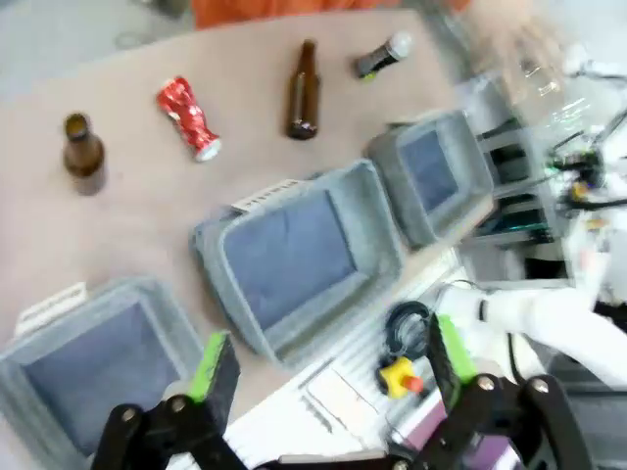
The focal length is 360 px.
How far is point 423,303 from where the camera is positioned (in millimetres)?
928

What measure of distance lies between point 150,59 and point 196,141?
0.172 metres

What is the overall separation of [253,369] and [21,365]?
0.352 meters

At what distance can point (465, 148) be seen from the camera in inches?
30.76

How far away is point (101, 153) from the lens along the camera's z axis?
33.8cm

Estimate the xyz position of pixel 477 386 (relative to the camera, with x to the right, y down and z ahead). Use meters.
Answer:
(0.048, 0.043, 0.091)

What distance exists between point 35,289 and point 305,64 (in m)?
0.548

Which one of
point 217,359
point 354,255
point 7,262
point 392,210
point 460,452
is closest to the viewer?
point 460,452

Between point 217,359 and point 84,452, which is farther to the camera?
point 84,452

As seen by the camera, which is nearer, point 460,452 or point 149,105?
point 460,452

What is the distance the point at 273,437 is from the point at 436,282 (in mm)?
599

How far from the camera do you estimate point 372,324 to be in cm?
82.9

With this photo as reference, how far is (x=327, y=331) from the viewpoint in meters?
0.517

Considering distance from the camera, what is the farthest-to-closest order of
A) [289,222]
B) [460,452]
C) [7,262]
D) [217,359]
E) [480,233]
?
[480,233] > [289,222] > [7,262] > [217,359] > [460,452]

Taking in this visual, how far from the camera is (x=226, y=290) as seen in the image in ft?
1.392

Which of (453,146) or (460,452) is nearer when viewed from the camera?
(460,452)

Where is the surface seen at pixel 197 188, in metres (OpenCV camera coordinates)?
(-0.171, -0.076, 0.499)

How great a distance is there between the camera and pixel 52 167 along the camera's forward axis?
1.270 ft

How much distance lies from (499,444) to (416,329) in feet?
1.668

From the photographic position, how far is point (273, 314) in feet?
1.791

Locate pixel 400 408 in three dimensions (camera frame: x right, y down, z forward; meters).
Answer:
(0.229, 0.448, 0.856)

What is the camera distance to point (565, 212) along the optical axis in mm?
1629

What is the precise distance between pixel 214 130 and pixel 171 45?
0.548 ft
